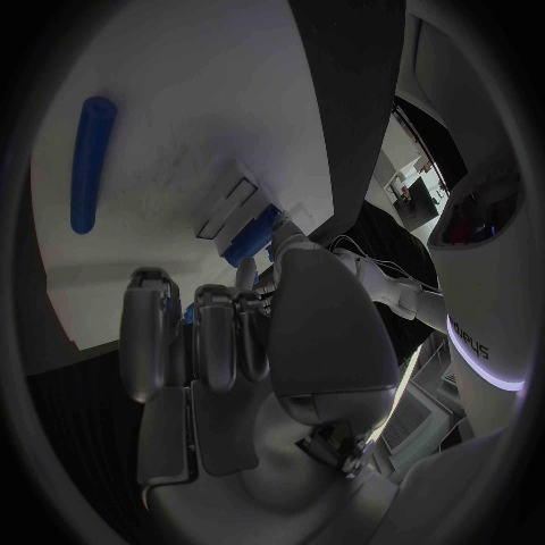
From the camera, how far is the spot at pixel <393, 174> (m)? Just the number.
0.994
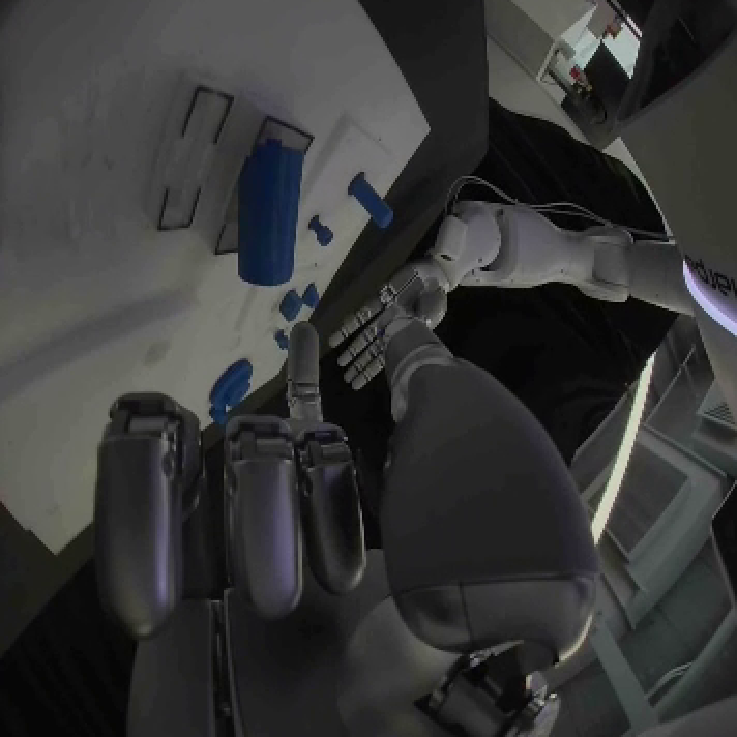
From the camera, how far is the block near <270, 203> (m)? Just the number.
0.120
